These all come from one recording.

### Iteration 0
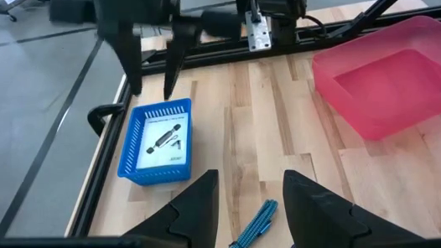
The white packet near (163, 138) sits 49 cm from the camera.
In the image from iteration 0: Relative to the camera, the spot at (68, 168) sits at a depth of 174 cm.

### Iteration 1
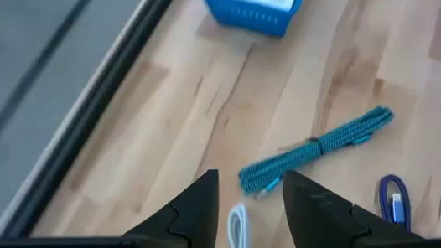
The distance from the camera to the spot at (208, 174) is 10 cm.
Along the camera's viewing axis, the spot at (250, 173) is 27 cm out.
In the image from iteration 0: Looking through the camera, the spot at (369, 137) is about 44 cm away.
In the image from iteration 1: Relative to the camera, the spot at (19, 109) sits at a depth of 141 cm.
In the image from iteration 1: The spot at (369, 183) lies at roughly 26 cm from the camera.
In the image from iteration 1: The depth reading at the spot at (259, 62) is 33 cm.
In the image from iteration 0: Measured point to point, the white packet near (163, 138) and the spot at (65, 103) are 210 cm apart.
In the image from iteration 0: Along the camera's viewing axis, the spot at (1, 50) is 315 cm out.
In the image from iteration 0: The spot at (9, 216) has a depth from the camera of 157 cm.
